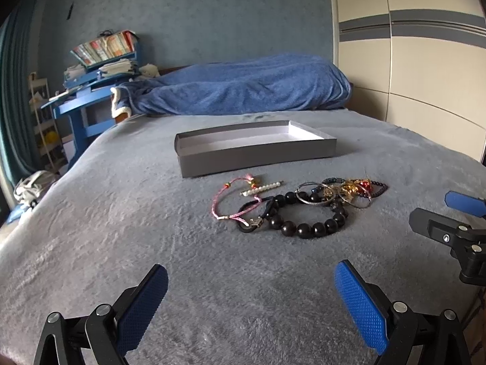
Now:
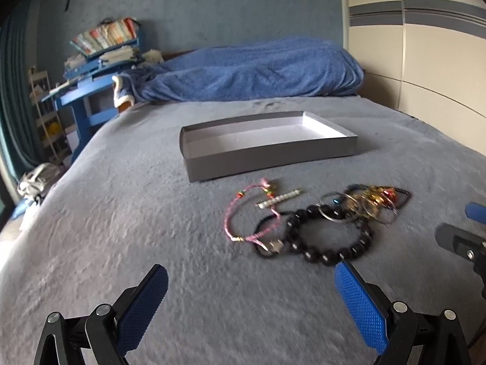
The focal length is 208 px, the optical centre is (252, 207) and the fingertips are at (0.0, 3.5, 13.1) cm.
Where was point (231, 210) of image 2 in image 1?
[218, 197]
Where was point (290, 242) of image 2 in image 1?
[269, 220]
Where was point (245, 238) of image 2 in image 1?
[229, 216]
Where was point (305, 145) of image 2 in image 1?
[289, 146]
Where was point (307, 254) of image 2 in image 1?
[284, 228]
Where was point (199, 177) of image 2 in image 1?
[191, 173]
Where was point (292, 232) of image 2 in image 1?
[271, 211]
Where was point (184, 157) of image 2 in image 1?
[179, 155]
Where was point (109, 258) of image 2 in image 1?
[106, 236]
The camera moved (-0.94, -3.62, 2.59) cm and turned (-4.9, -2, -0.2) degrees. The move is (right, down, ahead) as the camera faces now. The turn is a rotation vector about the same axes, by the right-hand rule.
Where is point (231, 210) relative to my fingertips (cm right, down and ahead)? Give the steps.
In image 1: (218, 197)
Lens distortion: small
With the camera's turn undone = (218, 197) rotated by (4.9, 2, 0.2) degrees = (225, 179)
Disparity in y = 179 - 210 = -31 px
Pixels from centre = 179 - 207 = -28 px
Depth = (focal length * move down - pixels from centre * move ahead) / disparity = (208 * (-3.62) - (-28) * 2.59) / (-31) = (-752.96 - (-72.52)) / (-31) = -680.44 / (-31) = 21.9 cm
Right of the camera = (x - centre x) * depth / focal length = (231 - 252) * 21.9 / 208 = -2.2 cm
Down from the camera = (y - centre y) * depth / focal length = (210 - 207) * 21.9 / 208 = 0.3 cm
From the fingertips = (right, down, depth) - fingertips = (-2.2, 0.3, 21.9) - (0.0, 3.5, 13.1) = (-2.2, -3.2, 8.8) cm
Would closing now pinch that exact spot? no
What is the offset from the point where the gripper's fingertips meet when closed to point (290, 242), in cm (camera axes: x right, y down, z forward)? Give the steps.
In image 1: (269, 220)
Lens distortion: small
With the camera's turn undone = (269, 220) rotated by (4.9, 2, 0.2) degrees = (276, 202)
Disparity in y = 202 - 242 = -40 px
Pixels from centre = 202 - 207 = -5 px
Depth = (focal length * move down - pixels from centre * move ahead) / disparity = (208 * (-3.62) - (-5) * 2.59) / (-40) = (-752.96 - (-12.95)) / (-40) = -740.01 / (-40) = 18.5 cm
Right of the camera = (x - centre x) * depth / focal length = (290 - 252) * 18.5 / 208 = 3.4 cm
Down from the camera = (y - centre y) * depth / focal length = (242 - 207) * 18.5 / 208 = 3.1 cm
From the fingertips = (right, down, depth) - fingertips = (3.4, 3.1, 18.5) - (0.0, 3.5, 13.1) = (3.4, -0.4, 5.4) cm
Would closing now pinch that exact spot? no
